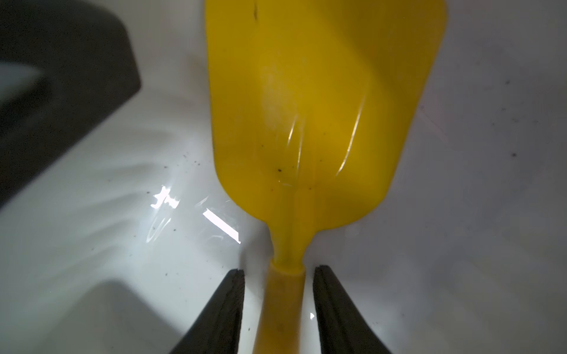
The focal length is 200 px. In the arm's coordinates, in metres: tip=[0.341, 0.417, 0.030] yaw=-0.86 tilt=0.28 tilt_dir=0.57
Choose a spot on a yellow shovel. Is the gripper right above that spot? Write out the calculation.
Yellow shovel: pixel (319, 68)
Where the gripper would land: (280, 286)
Error right in the image ≈ 0.012 m
Error up in the image ≈ 0.089 m
Image right, in the arm's axes = (cos(yaw), sin(yaw)) = (cos(-0.86), sin(-0.86)) = (0.652, -0.758)
Image up, in the arm's axes = (-sin(yaw), cos(yaw)) = (0.758, 0.652)
Move = error right × image right + error up × image up = 0.012 × (0.652, -0.758) + 0.089 × (0.758, 0.652) = (0.075, 0.049) m
Target = tip + move = (0.341, 0.417) + (0.075, 0.049) = (0.416, 0.466) m
Length of the move = √(0.075² + 0.049²) = 0.090 m
Lined up (within 0.02 m)? 0.090 ≥ 0.02, so no
